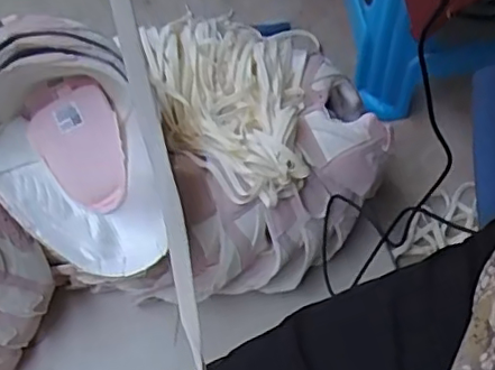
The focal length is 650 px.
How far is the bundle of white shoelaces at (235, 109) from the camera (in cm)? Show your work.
Endpoints: (236, 21), (237, 202)
Physical span ≈ 20.5 cm
Apparent span = √((237 - 236)² + (202 - 21)²) = 181 px
Depth = focal length · physical span / apparent span = 650 · 20.5 / 181 = 73.6 cm
